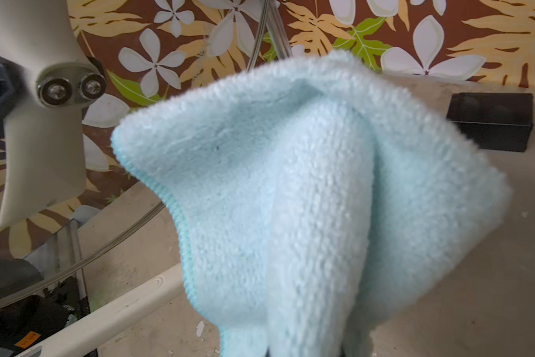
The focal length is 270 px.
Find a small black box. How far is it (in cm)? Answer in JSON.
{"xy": [493, 117], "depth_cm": 36.8}
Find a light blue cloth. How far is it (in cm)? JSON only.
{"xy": [330, 198], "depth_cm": 6.5}
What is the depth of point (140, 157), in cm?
7.7
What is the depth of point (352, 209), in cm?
6.6
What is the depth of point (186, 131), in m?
0.08
